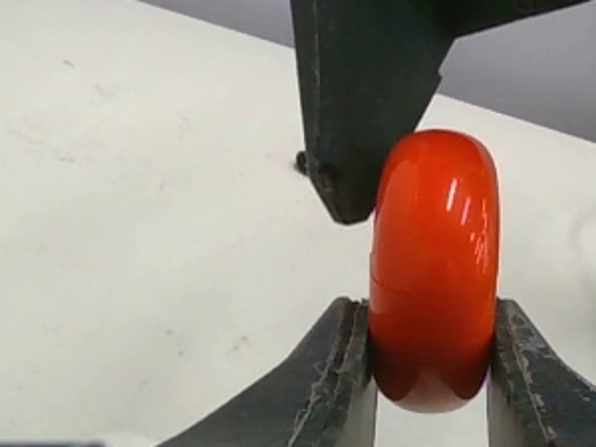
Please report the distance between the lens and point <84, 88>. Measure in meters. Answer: approx. 0.646 meters
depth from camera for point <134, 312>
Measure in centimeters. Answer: approx. 44.2 centimeters
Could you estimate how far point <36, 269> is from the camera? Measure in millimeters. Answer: approx. 463 millimeters
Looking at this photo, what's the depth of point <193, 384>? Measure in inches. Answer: approx. 15.9 inches
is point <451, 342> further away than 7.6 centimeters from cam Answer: yep
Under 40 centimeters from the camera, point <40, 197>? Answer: nope
